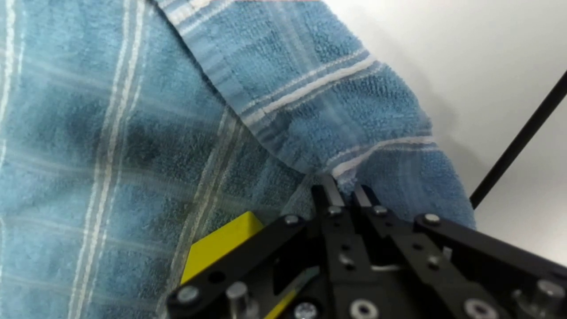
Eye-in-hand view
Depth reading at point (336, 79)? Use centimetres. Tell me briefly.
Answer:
Looks like 15.5 centimetres.
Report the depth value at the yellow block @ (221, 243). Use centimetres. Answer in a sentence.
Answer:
It's about 18.9 centimetres away.
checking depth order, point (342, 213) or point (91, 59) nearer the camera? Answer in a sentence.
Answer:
I'd say point (342, 213).
